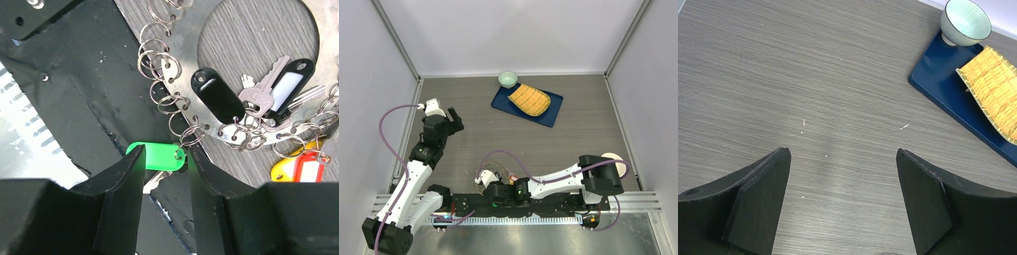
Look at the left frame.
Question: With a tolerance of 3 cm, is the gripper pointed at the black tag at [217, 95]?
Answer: no

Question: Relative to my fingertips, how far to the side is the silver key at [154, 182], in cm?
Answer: 1.1 cm to the left

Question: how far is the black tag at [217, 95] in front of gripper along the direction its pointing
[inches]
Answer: 1.1 in

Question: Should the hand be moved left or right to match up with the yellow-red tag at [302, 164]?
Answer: right

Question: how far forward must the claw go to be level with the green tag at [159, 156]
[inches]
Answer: 0.3 in

